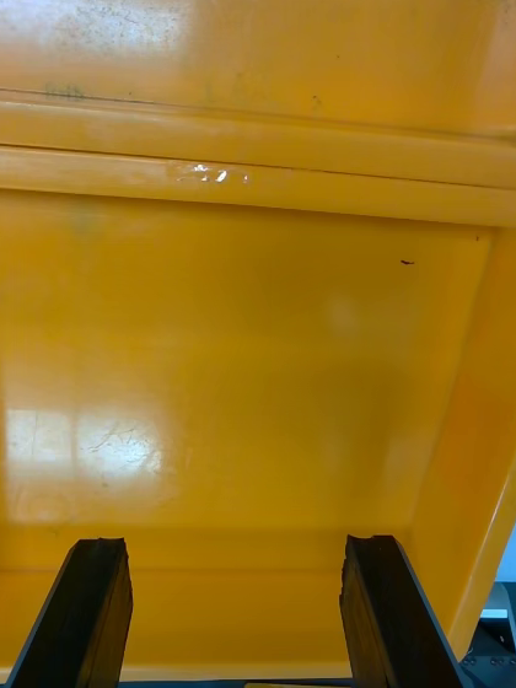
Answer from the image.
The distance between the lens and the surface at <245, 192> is 18 cm.
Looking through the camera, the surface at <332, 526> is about 35 cm away.
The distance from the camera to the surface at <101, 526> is 33 cm.
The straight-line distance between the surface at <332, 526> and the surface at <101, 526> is 16 cm.
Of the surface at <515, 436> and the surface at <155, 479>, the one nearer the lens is the surface at <515, 436>.
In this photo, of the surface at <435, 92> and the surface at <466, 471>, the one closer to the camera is the surface at <435, 92>.
